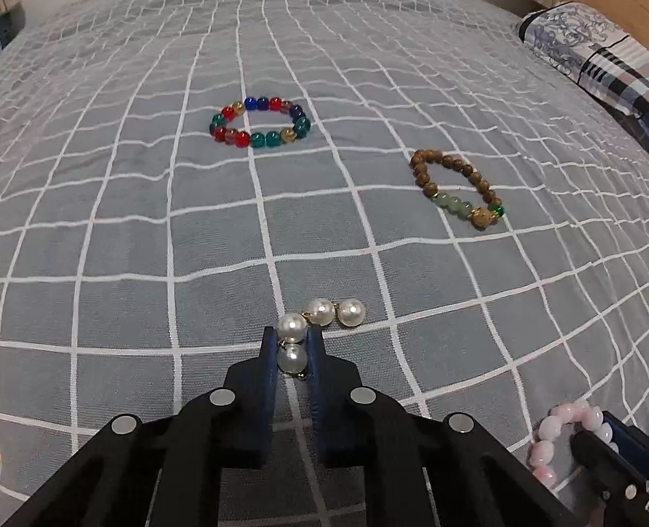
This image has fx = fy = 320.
Q: Say the depth of the surface at (117, 141). (Unit: m)
A: Approximately 0.177 m.
Q: Say the depth of the surface at (262, 215). (Unit: m)
A: Approximately 0.154 m.
Q: Say the depth of the surface at (383, 187). (Unit: m)
A: Approximately 0.173 m.
